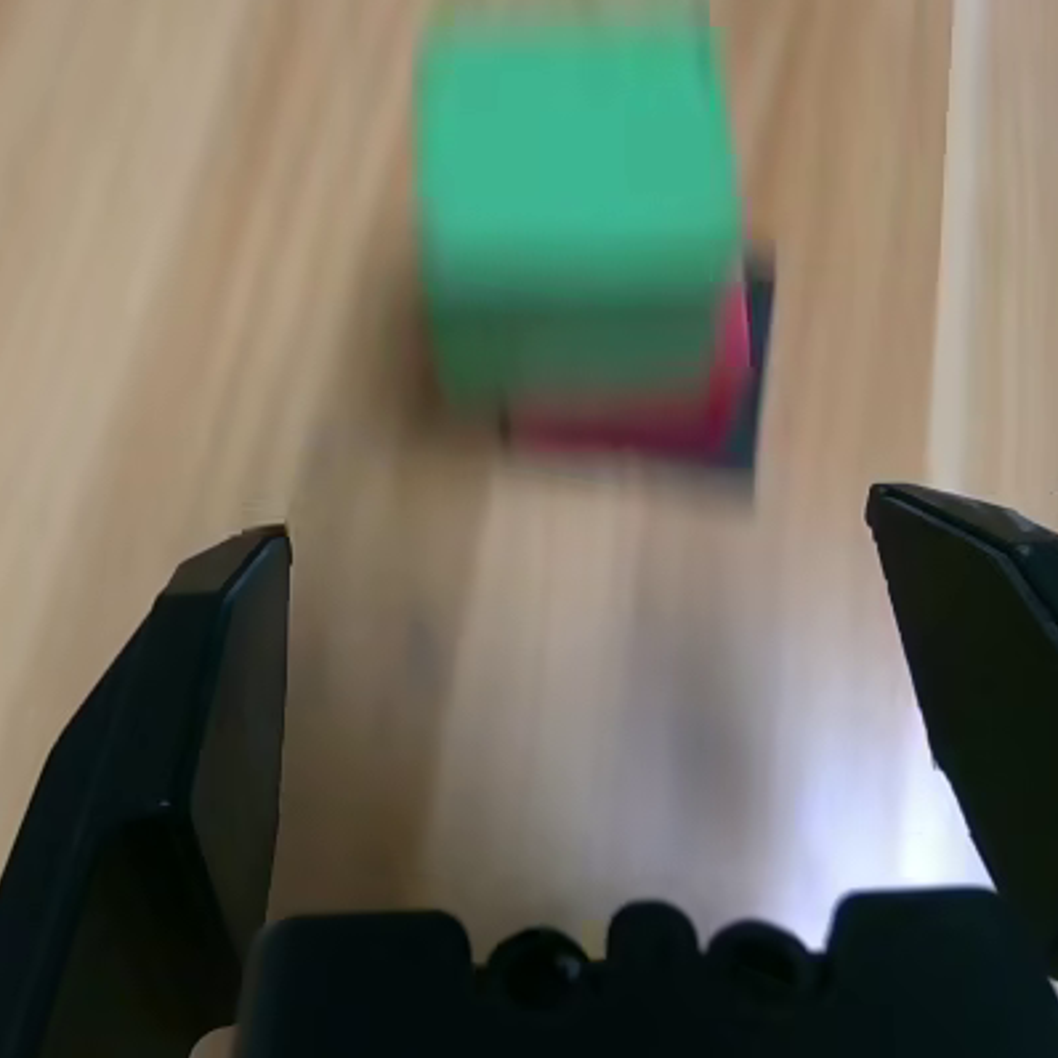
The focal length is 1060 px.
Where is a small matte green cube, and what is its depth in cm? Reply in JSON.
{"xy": [580, 221], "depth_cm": 14.2}
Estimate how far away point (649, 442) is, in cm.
20.5
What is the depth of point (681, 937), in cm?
6.4
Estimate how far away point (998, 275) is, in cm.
21.4
